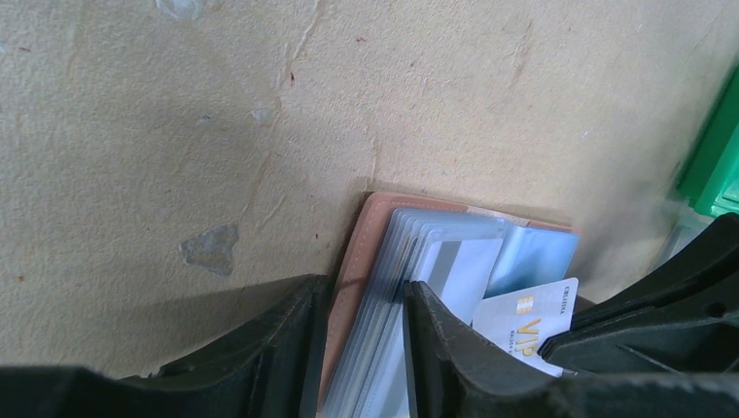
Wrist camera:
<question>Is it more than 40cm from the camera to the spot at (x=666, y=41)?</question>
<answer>No.</answer>
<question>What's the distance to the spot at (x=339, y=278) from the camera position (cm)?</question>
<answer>I'd say 15.1cm.</answer>
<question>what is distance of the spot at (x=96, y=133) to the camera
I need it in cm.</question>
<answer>I'd estimate 9.8cm.</answer>
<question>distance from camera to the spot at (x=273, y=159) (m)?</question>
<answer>About 0.125m from the camera.</answer>
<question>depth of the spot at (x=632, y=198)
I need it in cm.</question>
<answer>I'd say 28.4cm.</answer>
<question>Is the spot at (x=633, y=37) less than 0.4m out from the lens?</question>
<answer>Yes.</answer>
